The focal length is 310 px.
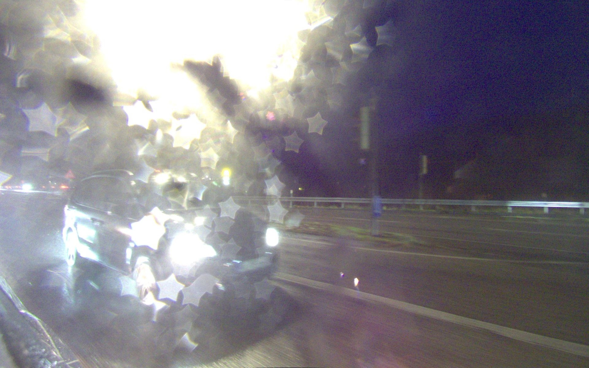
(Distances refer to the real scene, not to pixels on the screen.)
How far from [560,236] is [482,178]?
1739cm

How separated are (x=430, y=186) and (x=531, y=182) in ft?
24.0

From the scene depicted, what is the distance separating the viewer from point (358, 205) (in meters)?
21.5

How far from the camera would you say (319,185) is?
27.5 meters

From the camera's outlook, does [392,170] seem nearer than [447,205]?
No

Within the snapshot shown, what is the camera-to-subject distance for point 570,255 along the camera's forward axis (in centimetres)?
642

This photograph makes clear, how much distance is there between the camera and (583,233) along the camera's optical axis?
30.3ft

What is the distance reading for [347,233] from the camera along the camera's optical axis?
834 cm

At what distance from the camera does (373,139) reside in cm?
818

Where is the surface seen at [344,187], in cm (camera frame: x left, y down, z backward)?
(-494, 40, -2785)

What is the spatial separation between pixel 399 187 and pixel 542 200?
934cm

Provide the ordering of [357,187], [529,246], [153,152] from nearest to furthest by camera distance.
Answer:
[529,246]
[357,187]
[153,152]

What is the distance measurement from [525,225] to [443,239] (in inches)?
207

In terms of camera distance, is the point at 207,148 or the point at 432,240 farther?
the point at 207,148

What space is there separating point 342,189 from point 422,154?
6.78 meters

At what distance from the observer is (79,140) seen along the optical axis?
2718cm

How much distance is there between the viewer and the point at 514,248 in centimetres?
704

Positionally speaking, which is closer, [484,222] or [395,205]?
[484,222]

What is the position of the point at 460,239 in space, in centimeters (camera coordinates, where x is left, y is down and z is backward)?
(-459, 146, -820)

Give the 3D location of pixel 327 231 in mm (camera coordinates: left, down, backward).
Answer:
(-1055, 1345, -8625)

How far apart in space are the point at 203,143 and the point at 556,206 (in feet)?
65.9

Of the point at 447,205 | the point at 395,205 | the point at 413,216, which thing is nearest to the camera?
the point at 413,216

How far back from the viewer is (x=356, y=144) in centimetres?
845
